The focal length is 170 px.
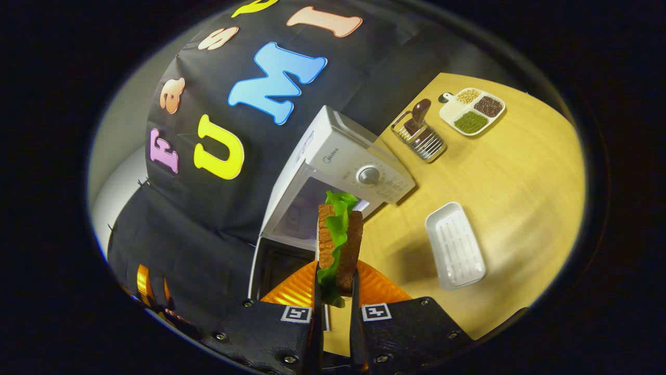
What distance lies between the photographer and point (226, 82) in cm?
42.1

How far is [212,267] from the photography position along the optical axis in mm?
759

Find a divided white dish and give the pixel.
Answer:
(472, 111)

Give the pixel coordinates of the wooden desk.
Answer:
[520, 172]

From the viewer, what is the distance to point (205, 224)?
29.25 inches

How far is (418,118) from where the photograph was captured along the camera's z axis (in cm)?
24.0

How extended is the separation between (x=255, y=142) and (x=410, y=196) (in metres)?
0.624

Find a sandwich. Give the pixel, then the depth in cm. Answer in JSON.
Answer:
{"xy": [340, 245], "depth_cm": 11.4}

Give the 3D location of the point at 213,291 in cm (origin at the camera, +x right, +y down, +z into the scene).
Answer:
(-89.1, 84.4, 75.1)

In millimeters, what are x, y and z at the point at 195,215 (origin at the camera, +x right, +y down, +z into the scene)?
(-807, 160, 711)

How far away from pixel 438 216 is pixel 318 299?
0.286 m

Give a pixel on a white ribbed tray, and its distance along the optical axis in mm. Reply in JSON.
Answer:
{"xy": [455, 245], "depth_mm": 220}

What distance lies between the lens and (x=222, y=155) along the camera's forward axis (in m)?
0.623

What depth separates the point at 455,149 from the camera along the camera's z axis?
298mm

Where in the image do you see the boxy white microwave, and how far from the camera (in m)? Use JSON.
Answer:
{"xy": [343, 156], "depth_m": 0.286}

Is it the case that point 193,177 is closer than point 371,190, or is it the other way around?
point 371,190

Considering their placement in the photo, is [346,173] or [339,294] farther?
[346,173]

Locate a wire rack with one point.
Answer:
(418,138)

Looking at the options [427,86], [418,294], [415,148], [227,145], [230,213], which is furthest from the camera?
[230,213]

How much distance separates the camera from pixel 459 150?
28.8 cm

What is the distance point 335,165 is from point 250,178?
1.909 ft

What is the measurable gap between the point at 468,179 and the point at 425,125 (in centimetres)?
15.4

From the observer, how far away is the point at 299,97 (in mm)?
522
